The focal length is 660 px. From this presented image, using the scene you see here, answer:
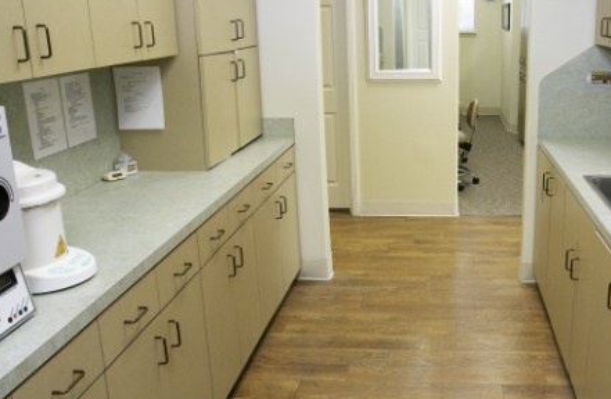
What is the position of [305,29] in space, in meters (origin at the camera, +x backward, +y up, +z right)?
(-3.77, 0.96, 0.02)

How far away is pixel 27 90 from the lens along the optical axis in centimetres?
257

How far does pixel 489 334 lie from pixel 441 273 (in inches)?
33.3

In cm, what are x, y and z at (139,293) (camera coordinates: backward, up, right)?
(-202, -27, -46)

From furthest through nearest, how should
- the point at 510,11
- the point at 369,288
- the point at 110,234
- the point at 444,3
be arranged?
the point at 510,11 → the point at 444,3 → the point at 369,288 → the point at 110,234

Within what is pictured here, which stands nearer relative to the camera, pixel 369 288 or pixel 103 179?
pixel 103 179

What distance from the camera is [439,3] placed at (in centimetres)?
491

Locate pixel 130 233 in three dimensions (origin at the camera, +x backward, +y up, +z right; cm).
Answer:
(-228, -11, -55)

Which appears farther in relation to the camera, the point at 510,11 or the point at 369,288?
the point at 510,11

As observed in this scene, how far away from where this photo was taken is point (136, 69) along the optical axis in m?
3.14

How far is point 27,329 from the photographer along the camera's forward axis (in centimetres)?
162

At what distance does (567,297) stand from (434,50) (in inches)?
108

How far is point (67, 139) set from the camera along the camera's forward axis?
2.82 m

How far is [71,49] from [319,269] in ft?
7.44

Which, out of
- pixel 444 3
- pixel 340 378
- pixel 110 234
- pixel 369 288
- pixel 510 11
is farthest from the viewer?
pixel 510 11

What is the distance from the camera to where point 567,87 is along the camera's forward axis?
3.51m

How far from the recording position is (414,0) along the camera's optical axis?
4.96 meters

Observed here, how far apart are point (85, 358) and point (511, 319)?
2.41m

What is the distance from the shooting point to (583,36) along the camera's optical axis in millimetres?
3453

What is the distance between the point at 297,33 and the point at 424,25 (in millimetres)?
1597

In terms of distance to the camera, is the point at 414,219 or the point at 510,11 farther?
the point at 510,11

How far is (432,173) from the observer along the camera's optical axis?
17.2 feet

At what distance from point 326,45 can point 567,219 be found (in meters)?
2.88
